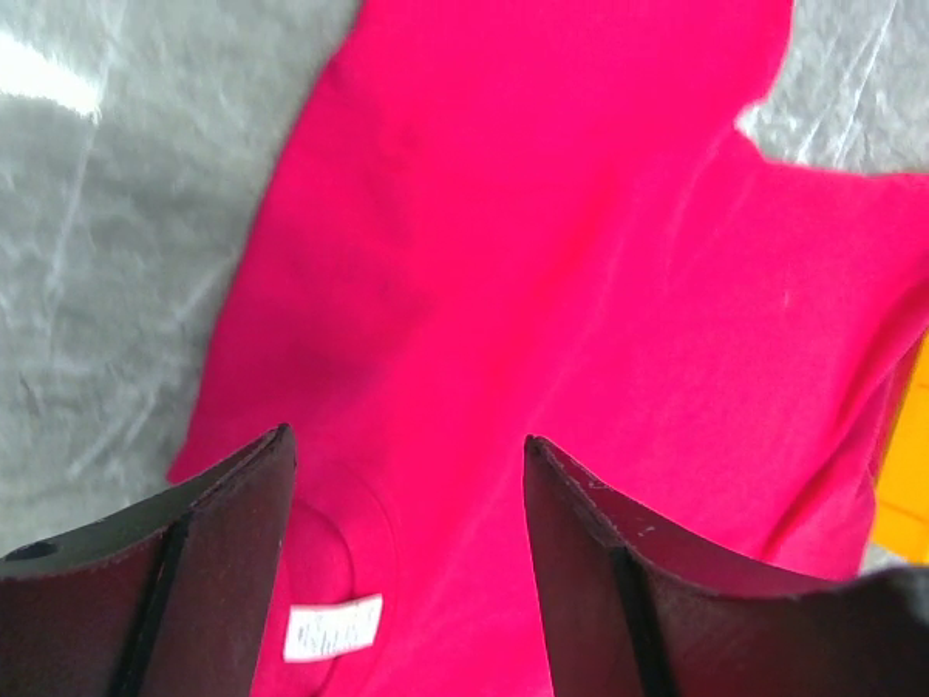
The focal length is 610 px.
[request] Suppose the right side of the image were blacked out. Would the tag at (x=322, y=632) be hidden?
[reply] No
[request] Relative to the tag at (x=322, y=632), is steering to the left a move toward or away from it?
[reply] Toward
